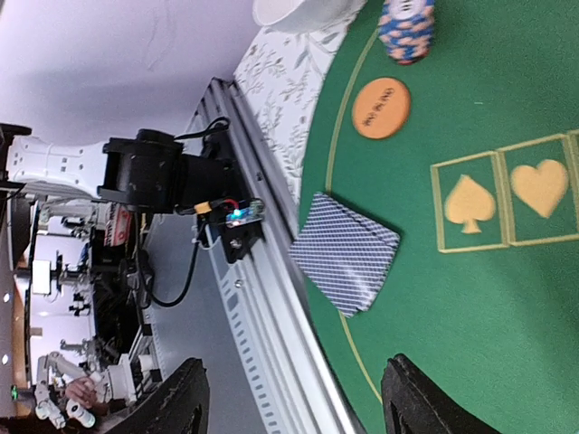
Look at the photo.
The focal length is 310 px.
(1) fingertips to the white bowl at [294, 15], forward component along the approach axis only in centimetres?
Solution: Around 20.2 cm.
(2) What about the orange disc, within 8.3 cm of the jaw tips? Return a boolean.
Solution: False
(3) I'm the arm. In my wrist camera, how far is the white bowl above or below where I'm pointing in centimetres?
Solution: Up: 14.3 cm.
